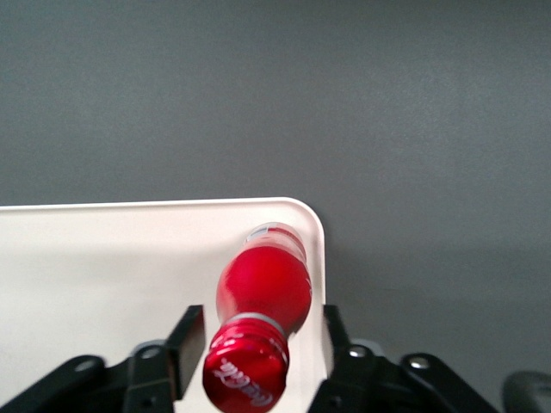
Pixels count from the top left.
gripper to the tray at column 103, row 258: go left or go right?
Left

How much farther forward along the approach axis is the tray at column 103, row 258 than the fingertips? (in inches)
5.5 in

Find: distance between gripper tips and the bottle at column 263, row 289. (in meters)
0.015 m

